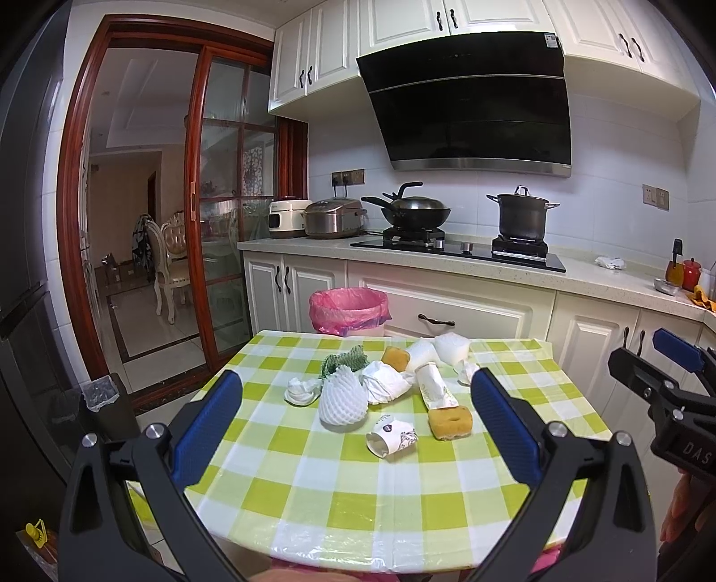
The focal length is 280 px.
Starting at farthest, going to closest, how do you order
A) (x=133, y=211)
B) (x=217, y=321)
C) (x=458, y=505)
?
(x=133, y=211), (x=217, y=321), (x=458, y=505)

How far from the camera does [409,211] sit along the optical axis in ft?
3.35

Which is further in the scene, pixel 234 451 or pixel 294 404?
pixel 294 404

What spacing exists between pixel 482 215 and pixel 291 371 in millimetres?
1146

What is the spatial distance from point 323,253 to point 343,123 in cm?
106.3

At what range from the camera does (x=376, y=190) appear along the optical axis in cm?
154.2

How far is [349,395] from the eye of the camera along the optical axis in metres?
0.41

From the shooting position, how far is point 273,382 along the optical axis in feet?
1.77

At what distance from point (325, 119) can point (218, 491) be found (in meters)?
2.00

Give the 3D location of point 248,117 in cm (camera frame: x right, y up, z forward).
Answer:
(-72.4, 118.3, 146.9)

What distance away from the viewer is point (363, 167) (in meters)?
1.55

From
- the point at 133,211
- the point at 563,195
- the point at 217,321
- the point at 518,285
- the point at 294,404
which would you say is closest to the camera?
the point at 294,404

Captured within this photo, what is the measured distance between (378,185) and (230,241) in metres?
0.98

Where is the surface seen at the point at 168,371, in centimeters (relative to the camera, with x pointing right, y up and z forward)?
(-130.8, -53.2, 153.5)

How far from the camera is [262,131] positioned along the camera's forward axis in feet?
5.23

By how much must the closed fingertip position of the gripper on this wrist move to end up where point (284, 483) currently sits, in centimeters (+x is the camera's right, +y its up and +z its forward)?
(-9.8, -22.0, 17.1)

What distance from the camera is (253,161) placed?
1.61 meters

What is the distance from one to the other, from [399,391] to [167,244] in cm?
372.8

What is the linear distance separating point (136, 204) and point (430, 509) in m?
5.96

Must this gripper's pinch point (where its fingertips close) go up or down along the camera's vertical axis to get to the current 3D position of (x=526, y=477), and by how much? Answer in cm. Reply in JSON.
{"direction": "down", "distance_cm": 2.4}

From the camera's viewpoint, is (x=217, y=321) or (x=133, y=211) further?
(x=133, y=211)

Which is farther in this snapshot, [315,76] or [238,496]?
[315,76]

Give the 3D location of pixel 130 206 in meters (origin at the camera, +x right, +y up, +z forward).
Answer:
(-4.307, 1.678, 3.735)

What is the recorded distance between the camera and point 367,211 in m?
1.56

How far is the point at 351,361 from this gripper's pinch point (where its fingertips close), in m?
0.43

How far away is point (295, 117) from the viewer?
5.129 feet

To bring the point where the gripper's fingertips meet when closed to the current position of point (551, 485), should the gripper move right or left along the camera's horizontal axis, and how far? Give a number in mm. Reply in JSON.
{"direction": "right", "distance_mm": 53}
